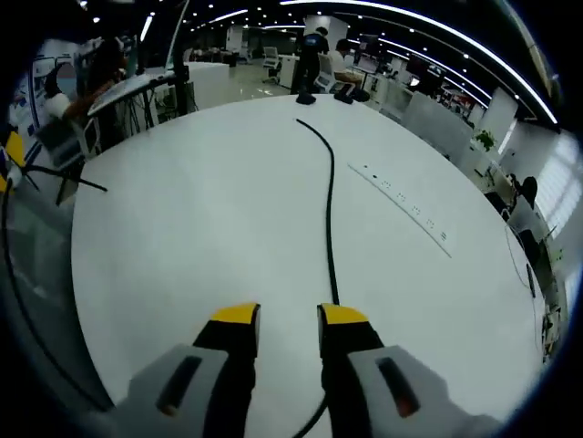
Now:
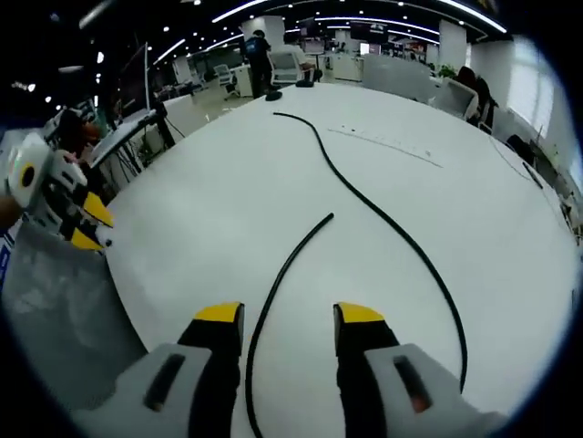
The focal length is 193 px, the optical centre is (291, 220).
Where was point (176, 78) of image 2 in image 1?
[226, 43]
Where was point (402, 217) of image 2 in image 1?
[383, 313]
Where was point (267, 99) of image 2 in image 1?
[298, 100]
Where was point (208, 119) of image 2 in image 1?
[240, 94]
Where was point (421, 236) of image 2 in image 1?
[393, 341]
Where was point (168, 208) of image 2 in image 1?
[141, 194]
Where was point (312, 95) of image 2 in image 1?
[347, 114]
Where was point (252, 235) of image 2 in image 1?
[208, 275]
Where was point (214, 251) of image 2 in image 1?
[165, 274]
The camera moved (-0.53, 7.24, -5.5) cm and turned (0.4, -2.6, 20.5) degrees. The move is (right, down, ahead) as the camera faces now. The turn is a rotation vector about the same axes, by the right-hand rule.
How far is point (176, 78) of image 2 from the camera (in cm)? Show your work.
Match in image 1: (226, 43)
Lens distortion: too large to triangulate
Depth by eye ≈ 368.0 cm
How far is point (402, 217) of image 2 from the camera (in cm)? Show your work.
Match in image 1: (383, 313)
Lens distortion: too large to triangulate
Depth by eye ≈ 25.0 cm
